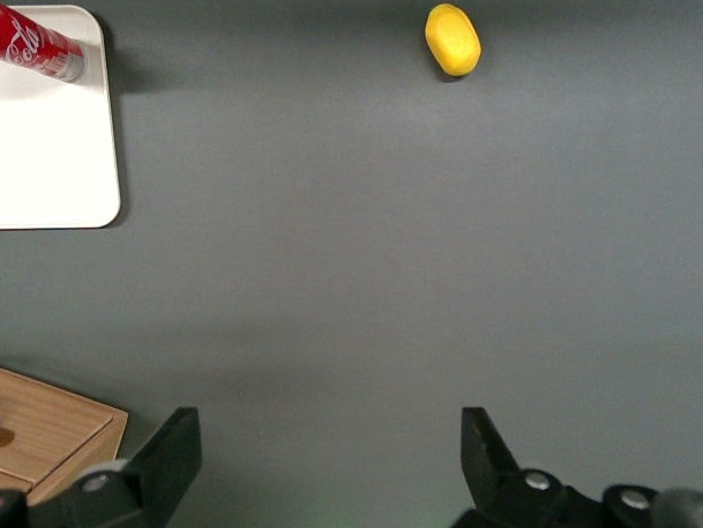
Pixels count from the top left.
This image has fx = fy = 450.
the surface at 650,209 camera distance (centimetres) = 59.1
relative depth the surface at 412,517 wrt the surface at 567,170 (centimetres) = 9.0
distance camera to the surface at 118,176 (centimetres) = 58.1
